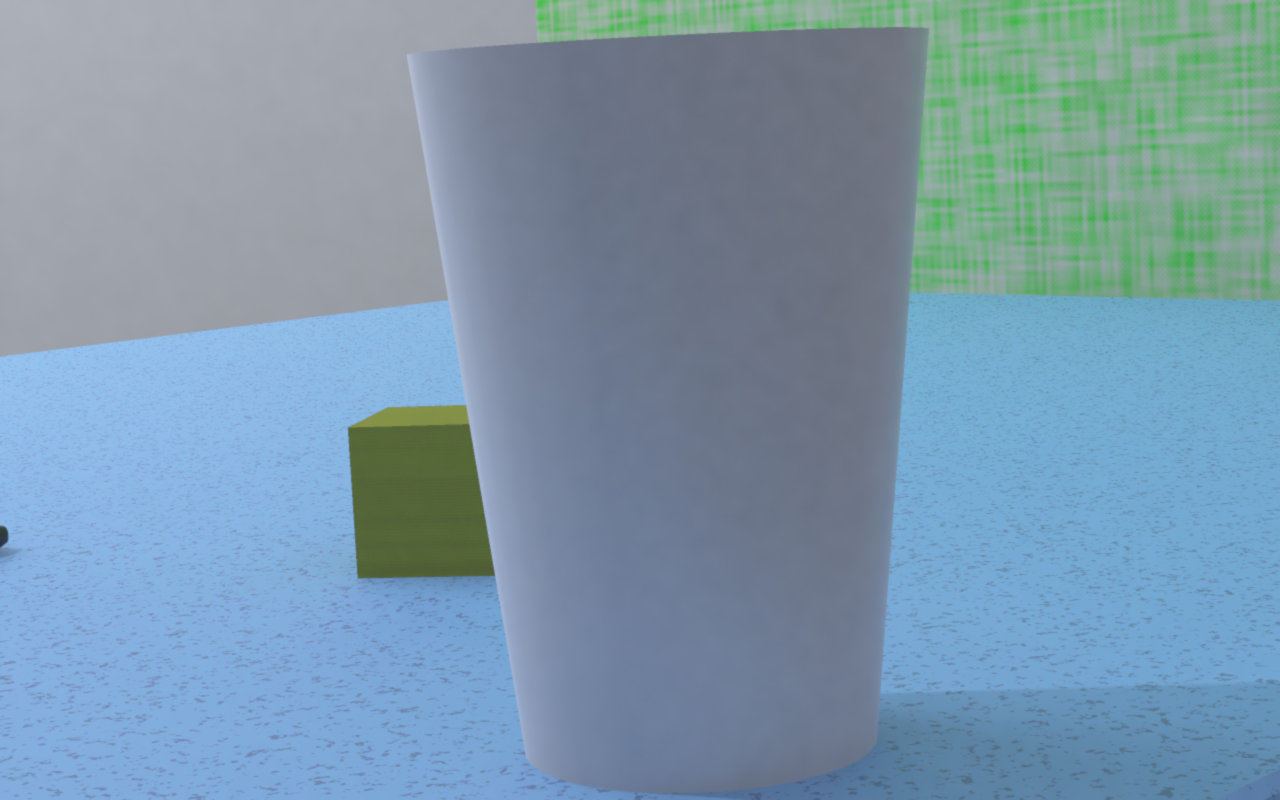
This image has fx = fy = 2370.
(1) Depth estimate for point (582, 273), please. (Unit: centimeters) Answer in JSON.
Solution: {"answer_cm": 31.2}
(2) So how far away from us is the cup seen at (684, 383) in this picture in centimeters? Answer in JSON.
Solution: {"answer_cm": 31.3}
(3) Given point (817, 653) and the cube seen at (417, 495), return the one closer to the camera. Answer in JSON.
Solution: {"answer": "point (817, 653)"}
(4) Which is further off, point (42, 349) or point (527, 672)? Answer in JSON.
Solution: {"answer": "point (42, 349)"}
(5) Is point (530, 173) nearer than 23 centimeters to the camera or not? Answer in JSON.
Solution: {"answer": false}
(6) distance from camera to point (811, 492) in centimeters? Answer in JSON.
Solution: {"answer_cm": 32.2}
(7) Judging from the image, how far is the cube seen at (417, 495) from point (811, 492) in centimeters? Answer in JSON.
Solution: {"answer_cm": 17.9}
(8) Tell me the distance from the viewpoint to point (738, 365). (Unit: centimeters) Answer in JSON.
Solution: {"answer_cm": 31.3}
